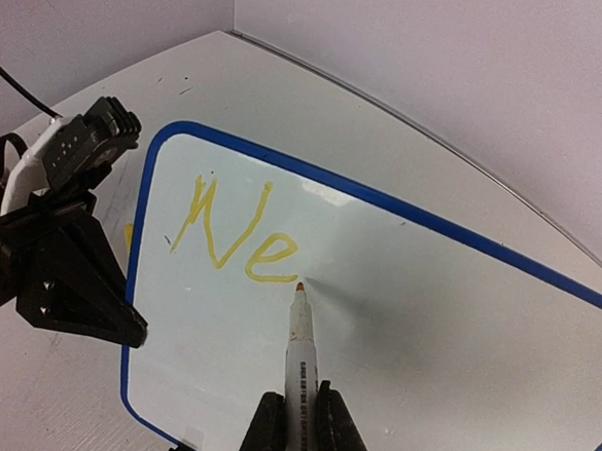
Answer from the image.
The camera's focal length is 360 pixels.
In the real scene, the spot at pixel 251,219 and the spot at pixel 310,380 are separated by 78 mm, point to point.
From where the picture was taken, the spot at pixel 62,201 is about 188 mm away.
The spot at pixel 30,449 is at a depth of 198 mm.
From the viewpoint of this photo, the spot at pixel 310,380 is 88 mm away.
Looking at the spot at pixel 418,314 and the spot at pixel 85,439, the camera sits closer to the spot at pixel 418,314.
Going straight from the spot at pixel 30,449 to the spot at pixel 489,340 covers 349 mm.
